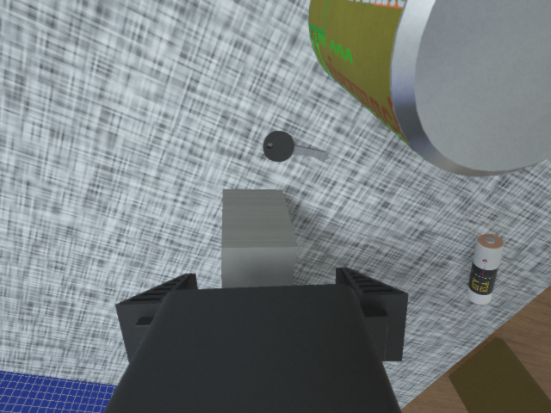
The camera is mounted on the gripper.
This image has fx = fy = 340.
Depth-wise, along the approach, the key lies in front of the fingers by 4cm.
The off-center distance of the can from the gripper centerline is 5cm right.
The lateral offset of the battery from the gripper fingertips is 17cm right.
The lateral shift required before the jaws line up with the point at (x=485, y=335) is 22cm right.
